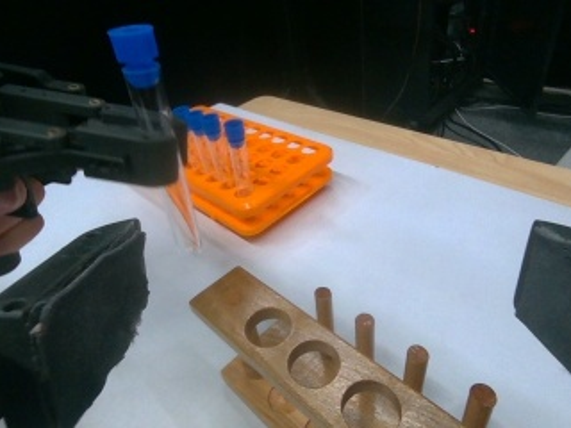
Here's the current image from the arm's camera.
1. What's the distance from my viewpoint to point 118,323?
I'd say 7.8 cm.
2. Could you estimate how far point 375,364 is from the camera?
The camera is 16.4 cm from point 375,364.
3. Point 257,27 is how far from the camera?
Around 147.5 cm.
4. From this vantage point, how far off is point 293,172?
Close to 36.6 cm.
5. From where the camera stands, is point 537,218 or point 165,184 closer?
Going with point 165,184.
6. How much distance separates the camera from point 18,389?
Point 18,389 sits about 5.9 cm away.
